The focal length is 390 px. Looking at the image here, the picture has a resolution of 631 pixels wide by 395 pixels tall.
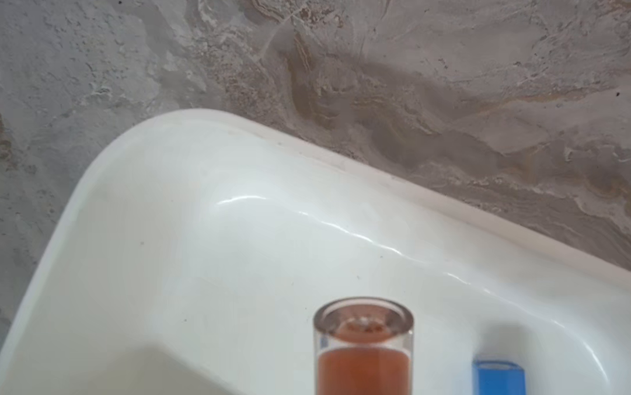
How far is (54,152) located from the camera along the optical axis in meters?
0.252

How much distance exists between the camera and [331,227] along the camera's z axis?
0.200 meters

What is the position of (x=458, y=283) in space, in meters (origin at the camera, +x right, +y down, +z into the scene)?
(0.070, 0.039, 0.180)

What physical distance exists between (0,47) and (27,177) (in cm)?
8.4

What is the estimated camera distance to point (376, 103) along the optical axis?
0.212m

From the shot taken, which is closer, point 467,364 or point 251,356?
point 467,364

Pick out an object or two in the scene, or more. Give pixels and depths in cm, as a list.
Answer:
- table (495, 65): 20.0 cm

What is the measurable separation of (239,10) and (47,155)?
0.137m

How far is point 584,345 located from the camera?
161 millimetres

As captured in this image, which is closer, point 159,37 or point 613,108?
point 613,108

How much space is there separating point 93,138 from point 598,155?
0.274 meters

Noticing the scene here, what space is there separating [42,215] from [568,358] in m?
0.287

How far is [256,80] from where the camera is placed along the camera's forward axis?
0.760 ft

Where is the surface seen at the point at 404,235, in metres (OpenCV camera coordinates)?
(0.045, 0.018, 0.189)

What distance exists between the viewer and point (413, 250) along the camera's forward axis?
188mm

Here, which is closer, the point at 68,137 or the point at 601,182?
the point at 601,182

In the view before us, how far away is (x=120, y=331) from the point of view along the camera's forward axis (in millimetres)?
190

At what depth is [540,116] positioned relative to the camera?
0.189 metres
